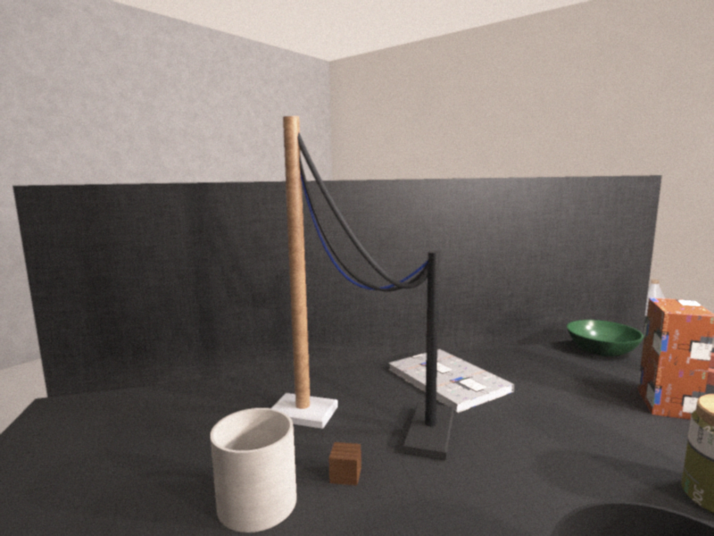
Q: Report the depth value at the block at column 344, row 464.
a) 1122 mm
b) 264 mm
c) 544 mm
d) 128 mm
A: c
Q: Compared with the box at column 675, row 356, is the mug at column 255, row 474 farther from the camera?
a) Yes
b) No
A: b
Q: Camera-to-pixel column 430, row 363 range?
a) 932 mm
b) 627 mm
A: b
Q: How much larger is the depth of pixel column 442, row 413 than that of pixel column 565, row 522?
a) 320 mm
b) 598 mm
A: a
Q: Which is nearer to us in this shot, the book at column 453, row 381 or pixel column 643, row 296?
a) the book at column 453, row 381
b) pixel column 643, row 296
A: a
Q: what's the real distance pixel column 565, row 522 to pixel column 643, row 296
a) 1563 mm
b) 953 mm
A: b
